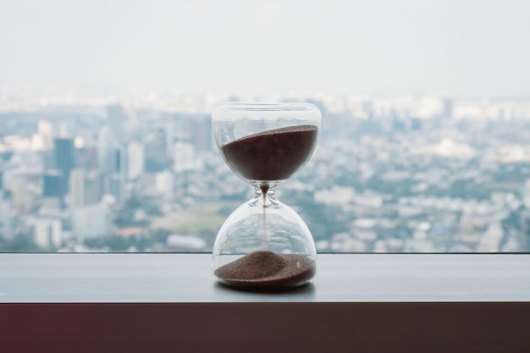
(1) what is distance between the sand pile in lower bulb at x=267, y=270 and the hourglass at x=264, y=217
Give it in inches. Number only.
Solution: 1.7
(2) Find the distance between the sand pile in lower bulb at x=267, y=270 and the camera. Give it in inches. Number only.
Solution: 29.8
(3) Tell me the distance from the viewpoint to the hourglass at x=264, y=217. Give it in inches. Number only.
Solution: 30.5
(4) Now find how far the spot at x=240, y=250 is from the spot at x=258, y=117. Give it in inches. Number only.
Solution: 4.2
